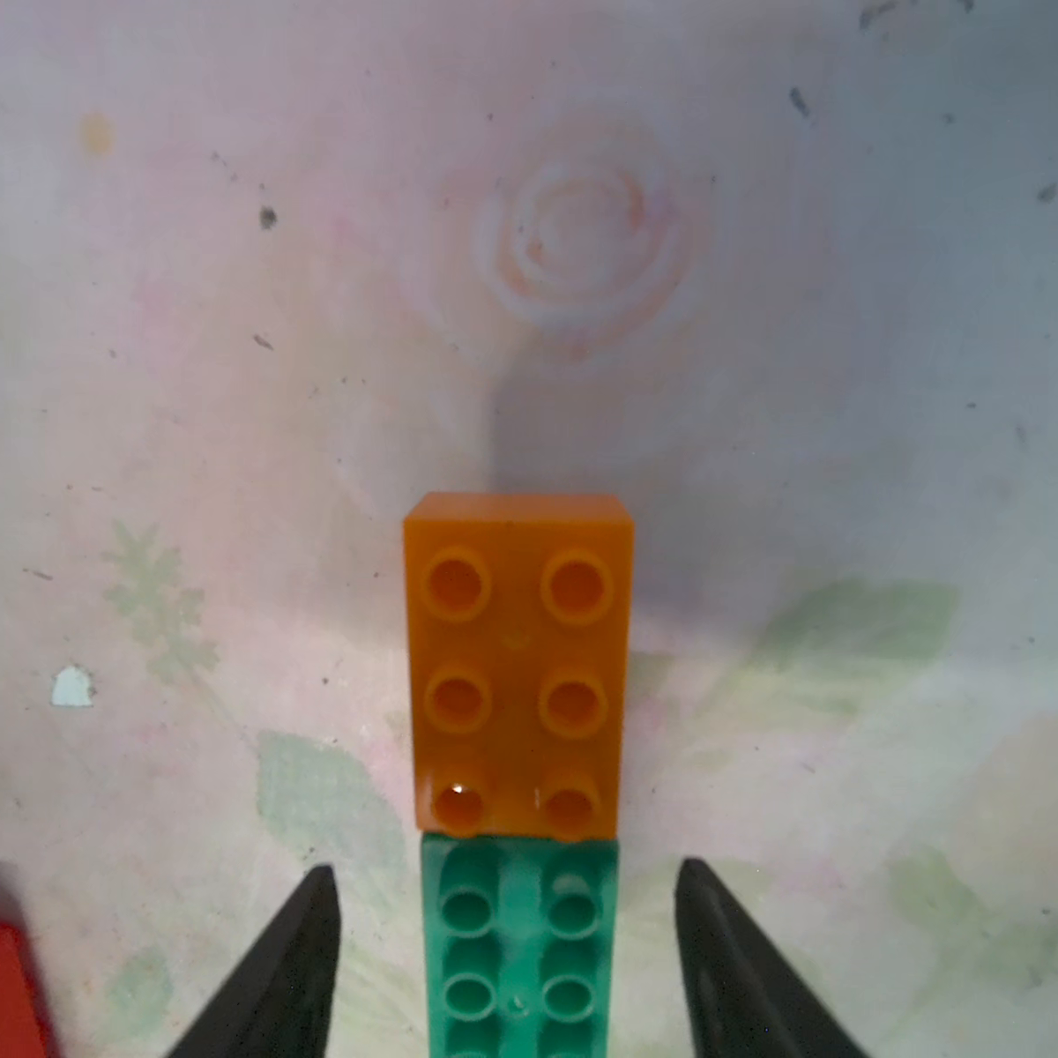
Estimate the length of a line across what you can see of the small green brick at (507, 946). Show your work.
Physical span ≈ 3.0 cm
Edges: (426, 946), (612, 946)
Apparent span = 612 - 426 = 186 px
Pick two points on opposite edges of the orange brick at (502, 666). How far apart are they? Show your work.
Physical span ≈ 3.1 cm
Edges: (410, 665), (624, 668)
Apparent span = √((624 - 410)² + (668 - 665)²) = 214 px
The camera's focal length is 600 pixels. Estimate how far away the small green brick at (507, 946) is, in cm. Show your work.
Distance from the camera = focal length × physical span / apparent span = 600 × 3.0 / 186 = 9.7 cm
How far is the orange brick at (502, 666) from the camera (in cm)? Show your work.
Distance from the camera = focal length × physical span / apparent span = 600 × 3.1 / 214 = 8.7 cm
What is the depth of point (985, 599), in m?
0.119
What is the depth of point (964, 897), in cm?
13.7
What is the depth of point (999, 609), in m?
0.119
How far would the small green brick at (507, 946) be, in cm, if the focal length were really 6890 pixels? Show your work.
Distance from the camera = focal length × physical span / apparent span = 6890 × 3.0 / 186 = 111.1 cm
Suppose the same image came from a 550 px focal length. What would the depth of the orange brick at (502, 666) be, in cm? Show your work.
Distance from the camera = focal length × physical span / apparent span = 550 × 3.1 / 214 = 8.0 cm
